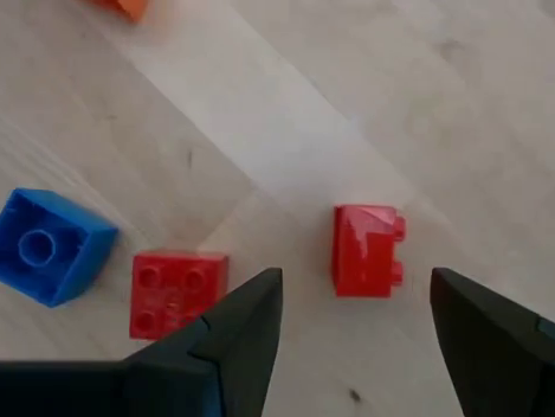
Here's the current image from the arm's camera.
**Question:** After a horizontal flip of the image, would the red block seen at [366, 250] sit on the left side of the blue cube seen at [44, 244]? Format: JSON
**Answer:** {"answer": "yes"}

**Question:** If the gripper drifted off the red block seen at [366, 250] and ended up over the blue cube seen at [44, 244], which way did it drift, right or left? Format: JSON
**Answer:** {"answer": "left"}

